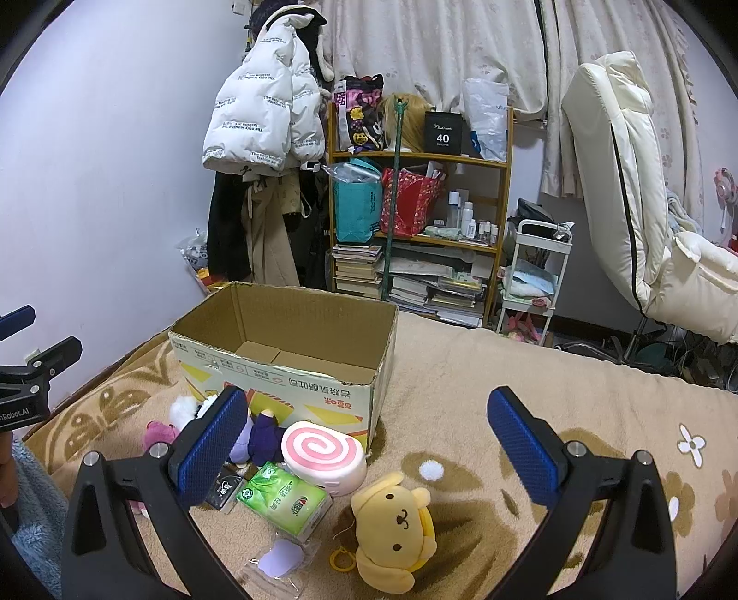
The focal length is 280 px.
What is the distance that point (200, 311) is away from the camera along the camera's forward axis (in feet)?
1.058

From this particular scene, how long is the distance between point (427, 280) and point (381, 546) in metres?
1.057

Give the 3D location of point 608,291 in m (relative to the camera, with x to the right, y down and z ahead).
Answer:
(1.212, -0.075, 1.052)

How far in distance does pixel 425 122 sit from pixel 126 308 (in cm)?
141.5

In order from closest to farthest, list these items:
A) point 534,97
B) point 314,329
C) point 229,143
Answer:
point 314,329 < point 229,143 < point 534,97

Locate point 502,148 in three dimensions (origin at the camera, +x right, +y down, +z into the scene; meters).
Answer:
(0.475, -0.560, 0.815)

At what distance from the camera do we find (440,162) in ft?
3.157

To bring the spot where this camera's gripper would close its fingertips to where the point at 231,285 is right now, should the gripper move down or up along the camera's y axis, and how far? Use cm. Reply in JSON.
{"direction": "up", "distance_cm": 6.7}

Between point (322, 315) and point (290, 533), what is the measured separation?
0.270 meters

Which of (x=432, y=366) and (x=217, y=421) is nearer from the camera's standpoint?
(x=217, y=421)

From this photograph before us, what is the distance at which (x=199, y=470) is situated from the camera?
0.203ft

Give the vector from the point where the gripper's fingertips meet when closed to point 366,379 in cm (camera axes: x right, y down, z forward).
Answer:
(-0.3, 6.4, 25.4)

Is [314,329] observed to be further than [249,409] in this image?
Yes

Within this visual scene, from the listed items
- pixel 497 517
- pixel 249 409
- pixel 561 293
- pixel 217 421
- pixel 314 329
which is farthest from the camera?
pixel 561 293

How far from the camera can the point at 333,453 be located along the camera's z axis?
22.9cm

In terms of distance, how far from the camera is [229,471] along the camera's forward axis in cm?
22.9

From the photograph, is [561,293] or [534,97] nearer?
[534,97]

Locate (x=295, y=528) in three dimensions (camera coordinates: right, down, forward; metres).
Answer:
(-0.059, 0.182, 0.176)

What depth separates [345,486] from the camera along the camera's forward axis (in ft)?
0.729

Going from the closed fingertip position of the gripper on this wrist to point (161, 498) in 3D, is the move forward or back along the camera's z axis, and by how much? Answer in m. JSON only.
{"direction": "back", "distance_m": 0.087}

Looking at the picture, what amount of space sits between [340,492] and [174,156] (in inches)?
53.05

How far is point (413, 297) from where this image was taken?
1180mm

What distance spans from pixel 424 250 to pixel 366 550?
107.6 centimetres

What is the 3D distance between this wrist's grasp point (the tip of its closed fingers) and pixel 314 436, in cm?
15.4

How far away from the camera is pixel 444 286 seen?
1.126 metres

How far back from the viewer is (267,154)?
30.38 inches

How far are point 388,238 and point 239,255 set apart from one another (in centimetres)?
61.2
